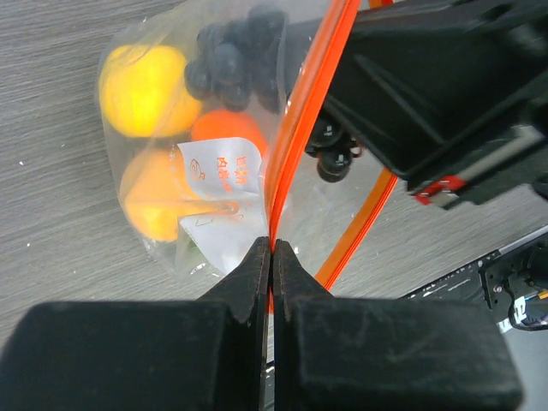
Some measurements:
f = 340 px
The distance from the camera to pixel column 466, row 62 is 11 centimetres.
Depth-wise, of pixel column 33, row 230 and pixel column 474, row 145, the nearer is pixel column 474, row 145.
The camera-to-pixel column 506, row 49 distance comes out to 10 centimetres.
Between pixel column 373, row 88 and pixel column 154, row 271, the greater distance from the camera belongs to pixel column 154, row 271.
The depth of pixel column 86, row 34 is 29 centimetres.
